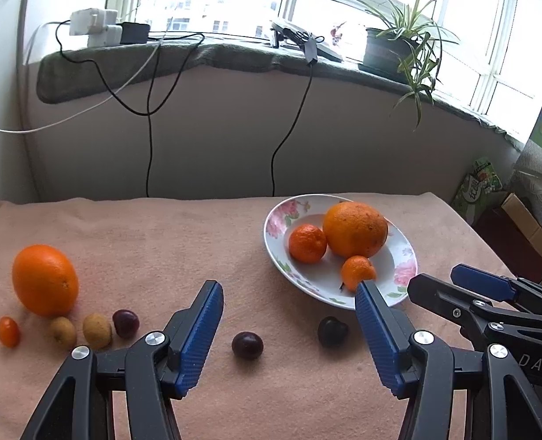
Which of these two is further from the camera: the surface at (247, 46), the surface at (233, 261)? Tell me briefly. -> The surface at (247, 46) is further.
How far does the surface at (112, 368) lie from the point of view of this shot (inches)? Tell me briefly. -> Approximately 2.6 inches.
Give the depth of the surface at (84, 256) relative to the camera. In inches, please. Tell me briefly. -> Somewhere near 9.5 inches.
